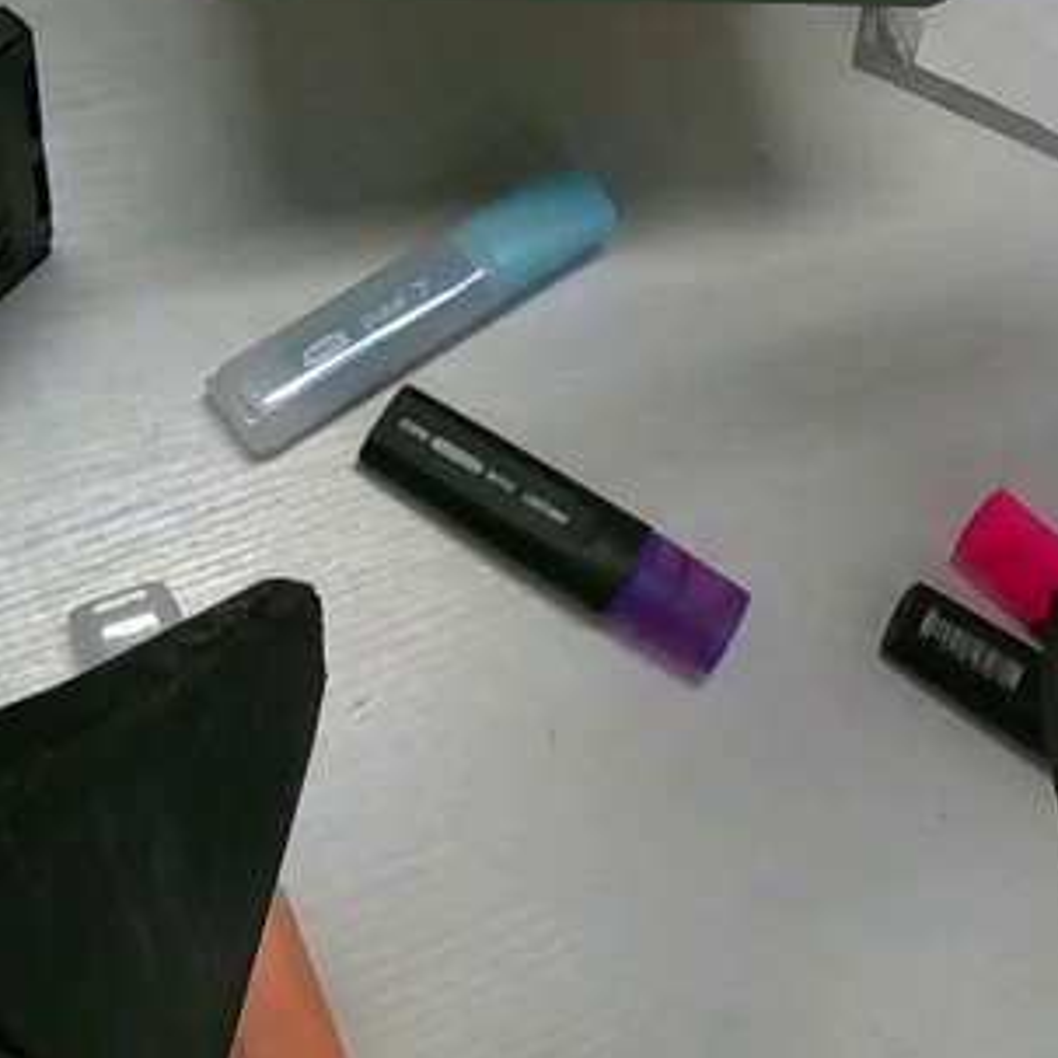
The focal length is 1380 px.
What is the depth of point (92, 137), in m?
0.343
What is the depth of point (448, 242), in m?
0.356
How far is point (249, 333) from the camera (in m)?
0.344
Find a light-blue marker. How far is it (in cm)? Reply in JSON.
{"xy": [410, 312], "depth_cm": 34.6}
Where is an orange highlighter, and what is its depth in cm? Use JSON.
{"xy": [274, 1010], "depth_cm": 28.6}
